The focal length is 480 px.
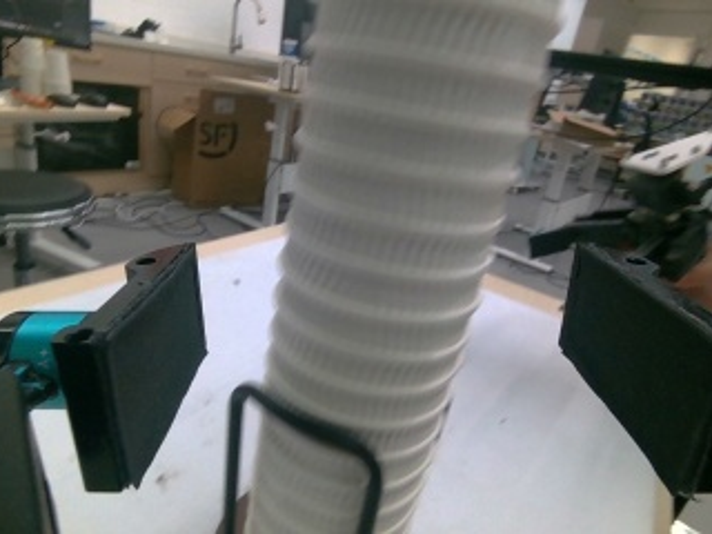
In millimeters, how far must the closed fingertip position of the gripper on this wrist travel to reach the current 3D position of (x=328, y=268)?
46

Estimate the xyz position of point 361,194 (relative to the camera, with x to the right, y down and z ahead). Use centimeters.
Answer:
(0.2, -2.2, 14.5)

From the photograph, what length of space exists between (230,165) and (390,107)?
276.5cm

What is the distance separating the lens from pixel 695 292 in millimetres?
417

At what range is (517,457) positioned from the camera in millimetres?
368

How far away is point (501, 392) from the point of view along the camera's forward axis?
0.443 metres

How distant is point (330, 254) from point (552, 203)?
280.9 cm

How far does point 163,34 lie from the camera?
9.505 feet

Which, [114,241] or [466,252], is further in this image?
[114,241]

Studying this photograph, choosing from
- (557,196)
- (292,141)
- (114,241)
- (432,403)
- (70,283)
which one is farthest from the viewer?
(557,196)

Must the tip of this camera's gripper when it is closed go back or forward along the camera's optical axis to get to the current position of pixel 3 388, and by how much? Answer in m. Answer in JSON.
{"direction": "back", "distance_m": 0.054}

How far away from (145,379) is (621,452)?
426mm

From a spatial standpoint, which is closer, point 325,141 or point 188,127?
point 325,141

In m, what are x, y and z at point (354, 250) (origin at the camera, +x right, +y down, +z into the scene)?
(0.000, -0.005, 0.151)

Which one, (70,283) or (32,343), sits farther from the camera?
(70,283)

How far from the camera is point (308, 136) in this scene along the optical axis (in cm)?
15.5

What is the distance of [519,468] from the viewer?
0.357 metres

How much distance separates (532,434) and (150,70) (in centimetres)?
288.5

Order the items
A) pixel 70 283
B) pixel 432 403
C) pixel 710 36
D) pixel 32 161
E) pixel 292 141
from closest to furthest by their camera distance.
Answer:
pixel 432 403
pixel 70 283
pixel 32 161
pixel 292 141
pixel 710 36

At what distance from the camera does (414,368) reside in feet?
0.543

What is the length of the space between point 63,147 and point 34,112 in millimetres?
1298

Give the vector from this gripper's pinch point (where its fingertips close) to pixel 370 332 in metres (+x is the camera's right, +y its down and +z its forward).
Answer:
(-0.001, 0.014, 0.045)

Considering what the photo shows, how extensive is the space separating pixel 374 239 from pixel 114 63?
287.0 centimetres

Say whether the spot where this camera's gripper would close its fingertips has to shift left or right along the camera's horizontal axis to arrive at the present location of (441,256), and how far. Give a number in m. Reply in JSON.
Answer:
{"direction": "right", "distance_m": 0.021}

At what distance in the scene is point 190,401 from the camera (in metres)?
0.358

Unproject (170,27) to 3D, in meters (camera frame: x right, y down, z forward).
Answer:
(-1.146, -1.474, 2.923)

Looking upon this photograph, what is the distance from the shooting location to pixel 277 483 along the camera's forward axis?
0.195 metres
